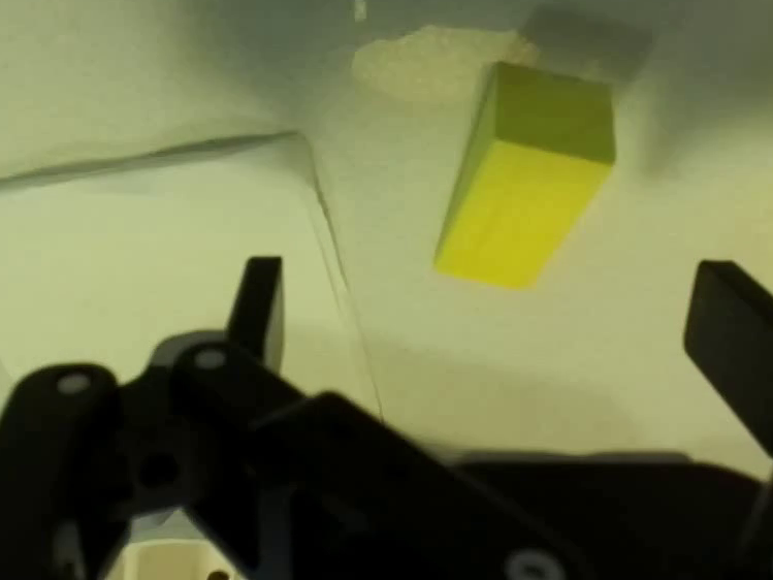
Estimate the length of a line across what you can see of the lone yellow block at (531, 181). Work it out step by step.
Actual size ≈ 5.9 cm
Edges: (500, 286), (564, 74)
Apparent size = sqrt((564 - 500)^2 + (286 - 74)^2) = 221 px
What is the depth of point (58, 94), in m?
0.202
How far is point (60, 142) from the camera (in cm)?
21.1
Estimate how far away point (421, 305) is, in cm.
23.2
